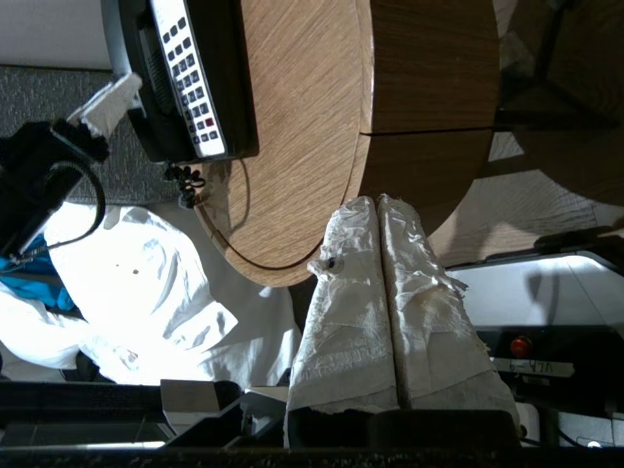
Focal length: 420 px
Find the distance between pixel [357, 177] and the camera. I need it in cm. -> 30.3 cm
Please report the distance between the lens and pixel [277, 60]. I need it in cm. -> 35.4 cm
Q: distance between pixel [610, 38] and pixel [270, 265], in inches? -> 30.0 in
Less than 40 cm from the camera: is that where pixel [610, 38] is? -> No
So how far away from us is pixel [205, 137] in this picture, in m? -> 0.424 m
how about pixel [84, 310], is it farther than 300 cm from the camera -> No
